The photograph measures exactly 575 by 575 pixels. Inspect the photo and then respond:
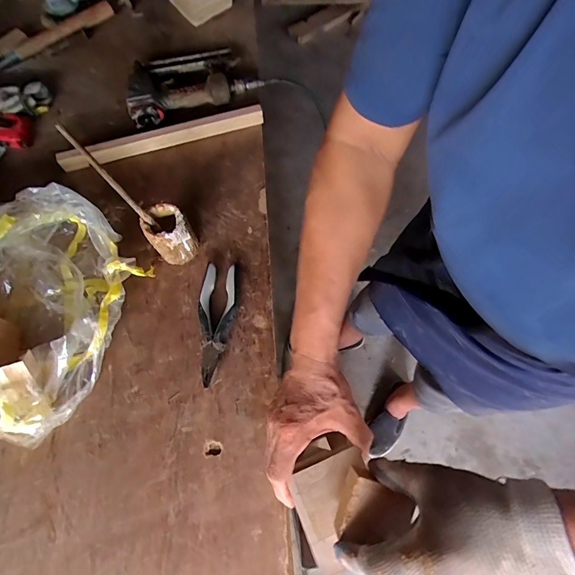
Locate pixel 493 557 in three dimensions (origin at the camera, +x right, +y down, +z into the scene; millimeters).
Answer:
(147, 192, 268)

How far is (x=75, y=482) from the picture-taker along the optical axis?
0.52 metres

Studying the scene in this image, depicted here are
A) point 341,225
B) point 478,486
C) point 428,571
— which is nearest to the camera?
point 428,571

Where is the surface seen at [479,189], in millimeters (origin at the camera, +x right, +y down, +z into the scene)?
(135, -69, 266)

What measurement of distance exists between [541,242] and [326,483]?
30.4 centimetres

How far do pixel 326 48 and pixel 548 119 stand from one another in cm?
159.3

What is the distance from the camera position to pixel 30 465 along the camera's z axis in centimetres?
52.4

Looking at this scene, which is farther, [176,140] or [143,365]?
[176,140]

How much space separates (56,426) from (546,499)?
577mm

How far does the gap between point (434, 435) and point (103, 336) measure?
41.81 inches

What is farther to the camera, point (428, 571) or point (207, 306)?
point (207, 306)

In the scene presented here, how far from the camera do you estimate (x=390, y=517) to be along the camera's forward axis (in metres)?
0.34

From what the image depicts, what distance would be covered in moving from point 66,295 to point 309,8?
4.882ft

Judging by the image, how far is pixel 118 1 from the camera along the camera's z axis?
2.547 ft

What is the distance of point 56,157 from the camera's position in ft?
2.16

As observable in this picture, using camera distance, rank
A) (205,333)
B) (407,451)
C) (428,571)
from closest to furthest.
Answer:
(428,571)
(205,333)
(407,451)

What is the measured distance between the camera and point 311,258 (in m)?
0.40

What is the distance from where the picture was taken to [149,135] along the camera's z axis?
68.1 cm

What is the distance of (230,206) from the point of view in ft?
2.19

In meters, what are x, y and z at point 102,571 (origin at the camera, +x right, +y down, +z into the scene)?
(-0.237, 0.362, 0.480)

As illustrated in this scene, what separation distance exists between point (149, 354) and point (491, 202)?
1.662 feet

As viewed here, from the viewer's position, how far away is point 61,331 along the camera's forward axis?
59.2cm

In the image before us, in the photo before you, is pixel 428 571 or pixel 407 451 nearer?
pixel 428 571
